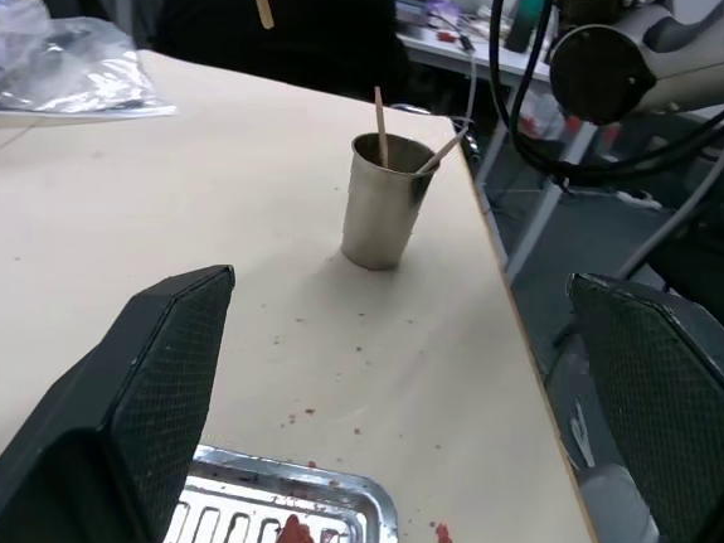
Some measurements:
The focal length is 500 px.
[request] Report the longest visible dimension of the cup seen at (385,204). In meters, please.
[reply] I'd put the cup seen at (385,204) at 0.096 meters.
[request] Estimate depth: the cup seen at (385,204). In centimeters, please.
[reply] 33.3 centimeters.
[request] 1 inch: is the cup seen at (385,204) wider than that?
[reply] Yes
